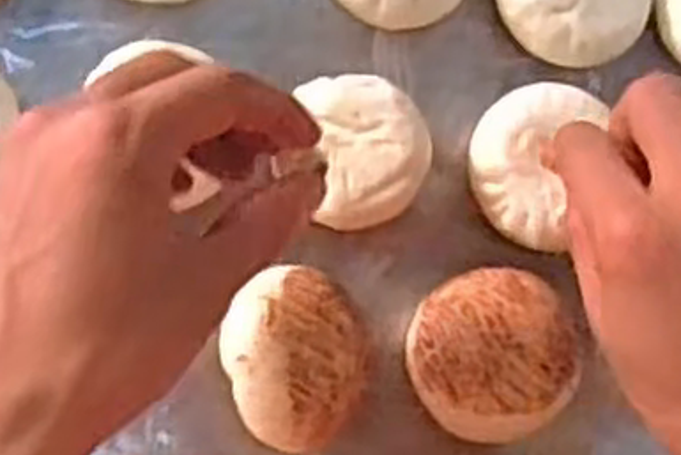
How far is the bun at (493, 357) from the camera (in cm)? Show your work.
Edges: (493, 267), (493, 446)
Physical span ≈ 6.3 cm
Span in pixels = 446 - 267 = 179 px
Focal length ≈ 1290 px
Depth = focal length × physical span / span in pixels = 1290 × 6.3 / 179 = 45.4 cm
